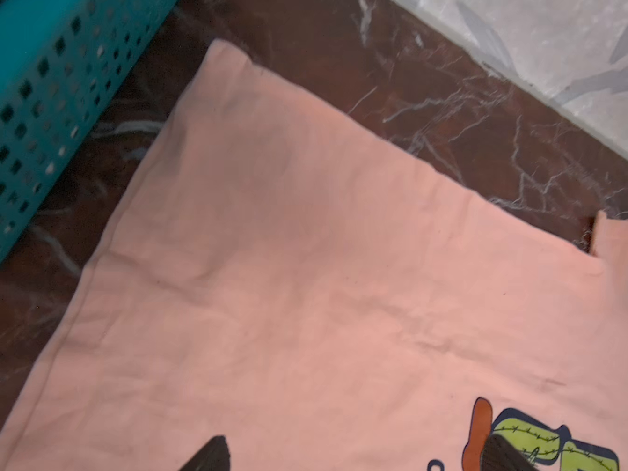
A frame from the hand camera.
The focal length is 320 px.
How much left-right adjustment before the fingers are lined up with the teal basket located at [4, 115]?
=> left by 124mm
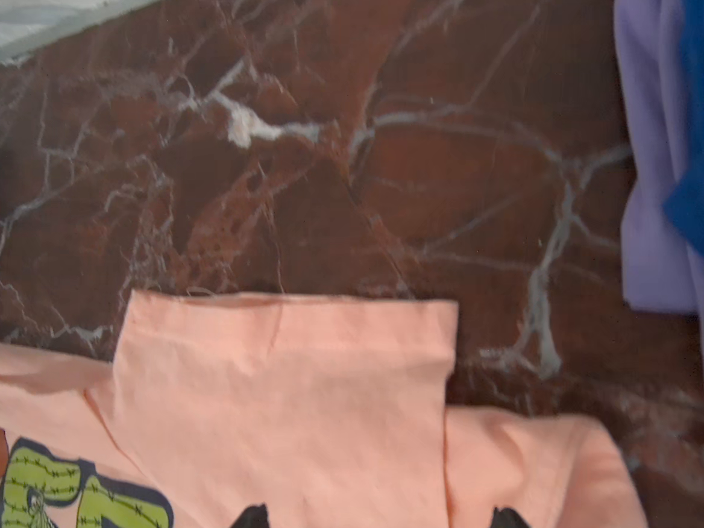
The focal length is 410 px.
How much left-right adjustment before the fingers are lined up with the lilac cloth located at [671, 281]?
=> right by 107mm
